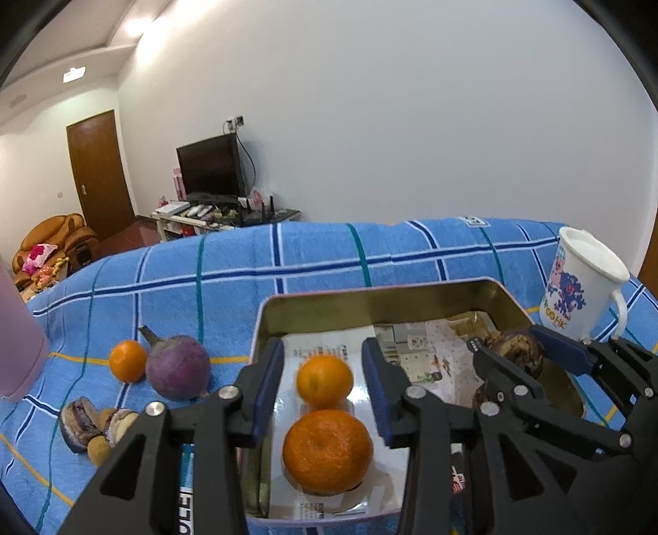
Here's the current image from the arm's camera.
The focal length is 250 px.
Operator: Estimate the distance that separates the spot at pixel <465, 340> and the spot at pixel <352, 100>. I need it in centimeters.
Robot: About 121 cm apart.
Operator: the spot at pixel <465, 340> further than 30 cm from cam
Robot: No.
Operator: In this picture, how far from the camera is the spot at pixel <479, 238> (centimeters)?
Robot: 24 cm.
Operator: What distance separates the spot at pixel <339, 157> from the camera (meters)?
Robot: Somewhere near 1.18 m.
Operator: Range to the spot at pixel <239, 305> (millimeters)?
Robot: Somewhere near 216 mm.
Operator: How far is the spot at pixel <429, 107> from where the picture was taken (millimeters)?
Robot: It's about 811 mm away.
